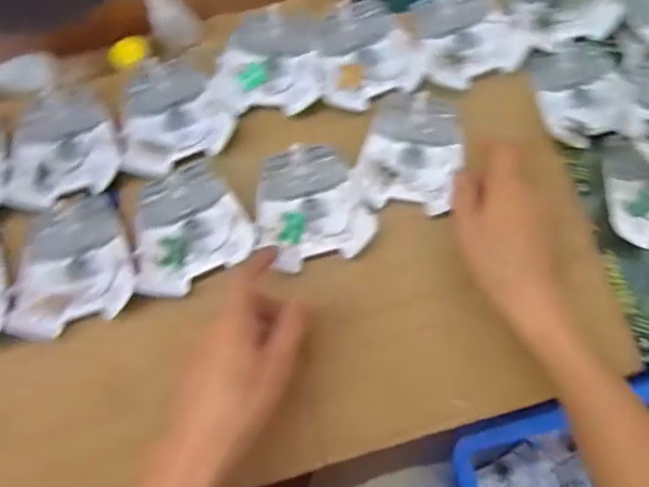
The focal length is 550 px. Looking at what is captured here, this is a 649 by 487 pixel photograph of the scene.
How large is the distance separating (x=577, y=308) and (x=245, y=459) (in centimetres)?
27.8

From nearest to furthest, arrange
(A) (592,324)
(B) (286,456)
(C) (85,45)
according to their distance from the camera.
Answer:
(A) (592,324), (B) (286,456), (C) (85,45)

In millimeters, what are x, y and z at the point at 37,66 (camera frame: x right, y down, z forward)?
(-267, -172, 570)

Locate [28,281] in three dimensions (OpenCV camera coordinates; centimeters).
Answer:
(-24.0, 2.8, 51.3)

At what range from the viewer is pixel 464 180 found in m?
0.444

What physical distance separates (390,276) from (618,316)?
0.642 feet

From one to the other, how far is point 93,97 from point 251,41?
15.8 centimetres

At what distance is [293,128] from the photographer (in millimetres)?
512

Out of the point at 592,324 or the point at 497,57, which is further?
the point at 497,57

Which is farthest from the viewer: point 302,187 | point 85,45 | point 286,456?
point 85,45

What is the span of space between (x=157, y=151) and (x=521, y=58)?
34.5cm

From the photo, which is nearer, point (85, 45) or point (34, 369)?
point (34, 369)

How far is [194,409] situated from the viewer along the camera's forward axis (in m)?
0.395

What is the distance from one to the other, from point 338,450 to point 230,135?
0.286m

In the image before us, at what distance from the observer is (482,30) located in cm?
50.6

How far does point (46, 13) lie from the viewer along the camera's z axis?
53.6 centimetres

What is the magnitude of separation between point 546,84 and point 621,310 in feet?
0.733

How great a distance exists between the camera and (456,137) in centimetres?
49.0

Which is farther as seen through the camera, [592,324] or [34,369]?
[34,369]

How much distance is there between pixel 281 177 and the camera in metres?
0.503

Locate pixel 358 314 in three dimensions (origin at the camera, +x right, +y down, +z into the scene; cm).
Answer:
(3.2, 5.9, 47.1)

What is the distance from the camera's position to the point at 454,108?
0.491 metres

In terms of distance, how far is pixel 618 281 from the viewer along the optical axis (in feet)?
1.498
